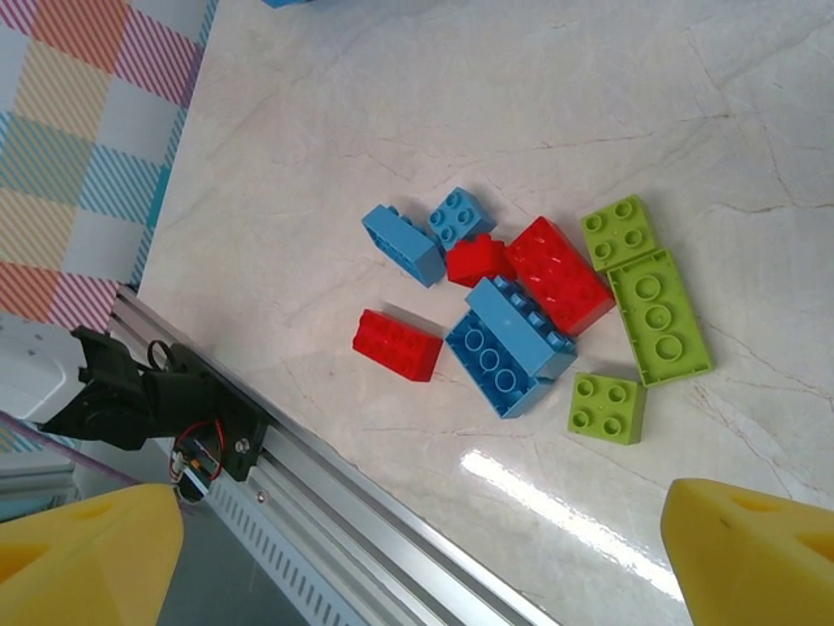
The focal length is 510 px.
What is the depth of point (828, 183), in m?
0.226
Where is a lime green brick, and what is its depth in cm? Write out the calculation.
Pixel: (647, 286)
Edges: (639, 258), (679, 378)
Size in pixels = √((679 − 639)² + (378 − 258)²) = 126 px
True size ≈ 6.3 cm
Depth = focal length × true size / size in pixels = 510 × 6.3 / 126 = 25.5 cm
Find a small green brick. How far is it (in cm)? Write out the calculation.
Pixel: (606, 407)
Edges: (603, 438), (612, 378)
Size in pixels = √((612 − 603)² + (438 − 378)²) = 61 px
True size ≈ 3.0 cm
Depth = focal length × true size / size in pixels = 510 × 3.0 / 61 = 25.1 cm
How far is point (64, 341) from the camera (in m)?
0.402
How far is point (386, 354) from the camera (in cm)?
35.6
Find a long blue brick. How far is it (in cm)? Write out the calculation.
Pixel: (511, 390)
Edges: (451, 331), (532, 405)
Size in pixels = √((532 − 451)² + (405 − 331)²) = 110 px
True size ≈ 6.7 cm
Depth = focal length × true size / size in pixels = 510 × 6.7 / 110 = 31.1 cm
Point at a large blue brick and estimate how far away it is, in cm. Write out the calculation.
Pixel: (542, 351)
Edges: (478, 284), (563, 370)
Size in pixels = √((563 − 478)² + (370 − 284)²) = 121 px
True size ≈ 6.8 cm
Depth = focal length × true size / size in pixels = 510 × 6.8 / 121 = 28.7 cm
